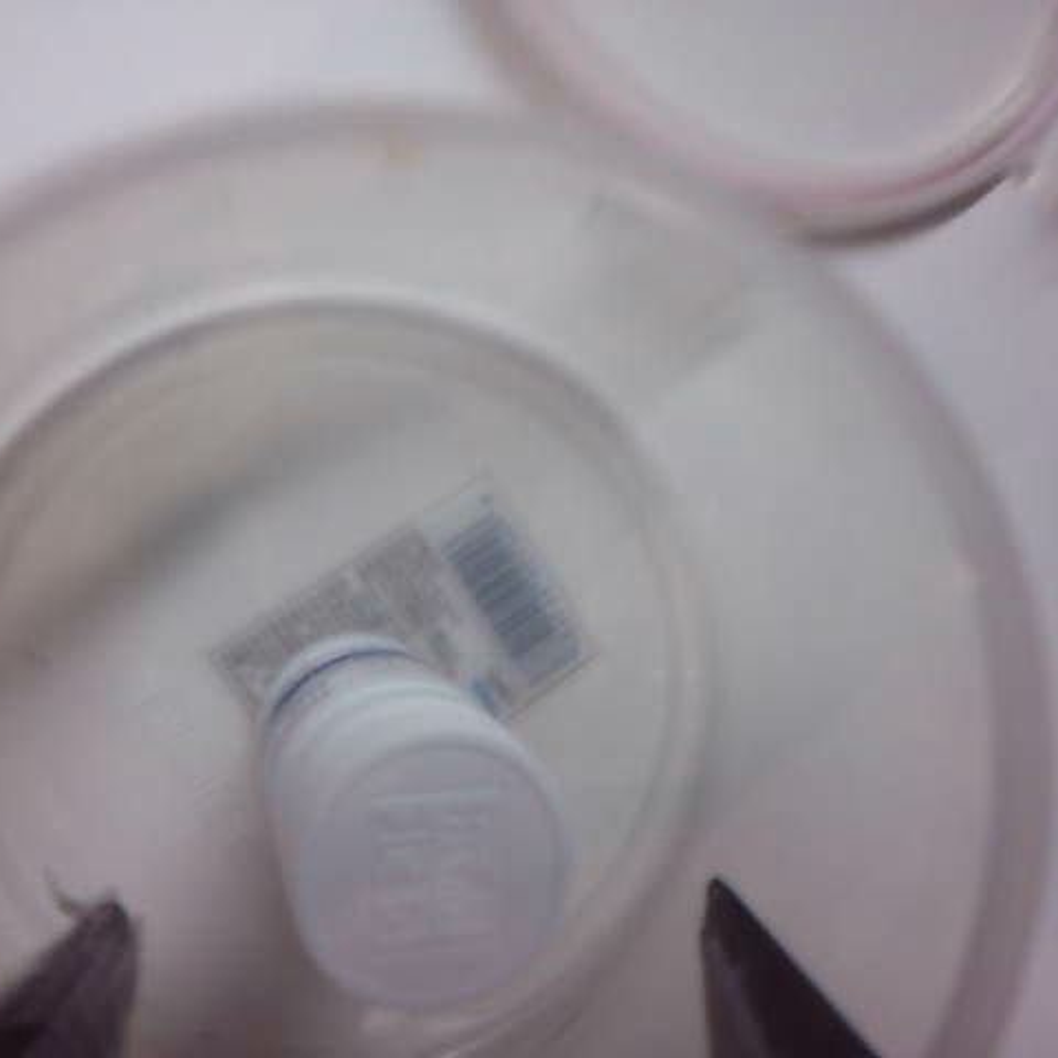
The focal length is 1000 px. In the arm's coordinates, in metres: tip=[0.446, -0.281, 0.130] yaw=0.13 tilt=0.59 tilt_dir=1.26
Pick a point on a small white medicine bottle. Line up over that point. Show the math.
Small white medicine bottle: at (417, 847)
Going straight down, the gripper lands at: (391, 886)
Offset right in the picture ≈ 0.003 m
Offset up in the picture ≈ 0.004 m
Picture right, in the arm's axes = (cos(yaw), sin(yaw)) = (cos(0.13), sin(0.13)) = (0.992, 0.130)
Picture up, in the arm's axes = (-sin(yaw), cos(yaw)) = (-0.130, 0.992)
Move = offset right · picture right + offset up · picture up = 0.003 · (0.992, 0.130) + 0.004 · (-0.130, 0.992) = (0.002, 0.004) m
New position = tip + move = (0.446, -0.281) + (0.002, 0.004) = (0.448, -0.277) m
Distance to move = √(0.002² + 0.004²) = 0.004 m
Already lined up (within 0.02 m)? 0.004 < 0.02, so yes
